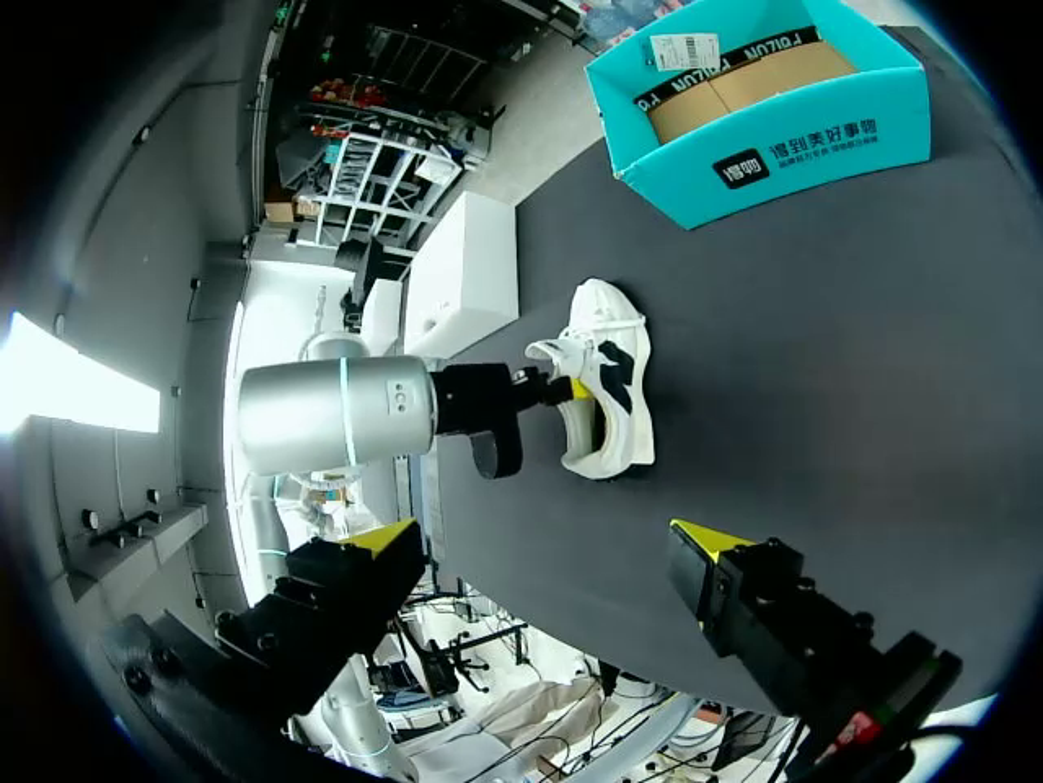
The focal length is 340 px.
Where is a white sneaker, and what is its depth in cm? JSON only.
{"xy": [603, 349], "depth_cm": 44.1}
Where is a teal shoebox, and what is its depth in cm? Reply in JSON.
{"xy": [770, 167], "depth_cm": 24.7}
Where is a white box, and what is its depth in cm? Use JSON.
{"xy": [462, 297], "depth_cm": 62.2}
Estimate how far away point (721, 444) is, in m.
0.37
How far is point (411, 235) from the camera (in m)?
4.08
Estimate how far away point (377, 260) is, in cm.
312.4
